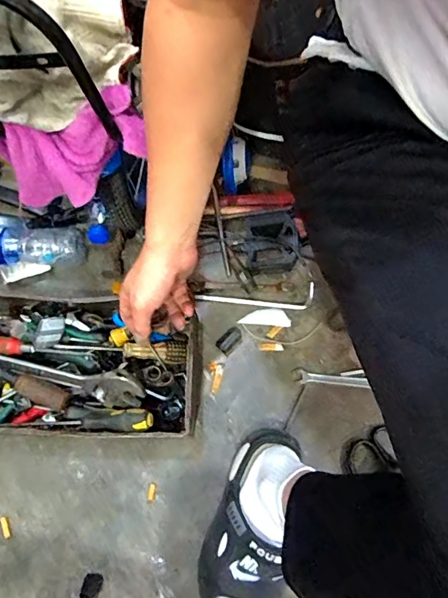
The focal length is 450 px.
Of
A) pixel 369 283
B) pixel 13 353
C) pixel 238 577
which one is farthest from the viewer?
pixel 13 353

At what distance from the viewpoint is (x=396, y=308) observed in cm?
29.1

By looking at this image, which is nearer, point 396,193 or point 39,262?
point 396,193

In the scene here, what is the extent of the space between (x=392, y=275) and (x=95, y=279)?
61.1cm

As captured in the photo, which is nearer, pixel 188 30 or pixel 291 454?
pixel 188 30

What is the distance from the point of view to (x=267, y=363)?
29.51 inches

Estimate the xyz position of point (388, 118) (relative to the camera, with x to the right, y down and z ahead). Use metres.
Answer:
(0.116, -0.127, 0.331)

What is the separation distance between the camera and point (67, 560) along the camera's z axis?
0.65m

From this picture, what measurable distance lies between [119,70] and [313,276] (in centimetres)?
44.9

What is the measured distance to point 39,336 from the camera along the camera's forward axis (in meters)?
0.63

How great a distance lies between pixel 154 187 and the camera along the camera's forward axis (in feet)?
1.45

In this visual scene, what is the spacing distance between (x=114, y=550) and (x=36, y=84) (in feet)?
2.02

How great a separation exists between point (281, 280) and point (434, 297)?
50.7 centimetres

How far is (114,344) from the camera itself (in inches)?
26.30

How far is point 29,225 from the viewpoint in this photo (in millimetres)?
799

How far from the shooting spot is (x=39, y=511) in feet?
2.21

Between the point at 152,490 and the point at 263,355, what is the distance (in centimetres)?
27.4

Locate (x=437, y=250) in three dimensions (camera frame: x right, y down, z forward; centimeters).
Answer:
(13.7, -3.1, 29.9)

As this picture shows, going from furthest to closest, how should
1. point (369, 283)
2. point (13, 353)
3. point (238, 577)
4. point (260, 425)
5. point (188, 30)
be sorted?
point (260, 425) → point (13, 353) → point (238, 577) → point (188, 30) → point (369, 283)

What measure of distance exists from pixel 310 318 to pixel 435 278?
47.9cm

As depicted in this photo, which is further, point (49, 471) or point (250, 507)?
point (49, 471)

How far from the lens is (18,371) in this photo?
63.8cm

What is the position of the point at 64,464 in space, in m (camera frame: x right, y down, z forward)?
(-0.251, 0.262, 0.697)
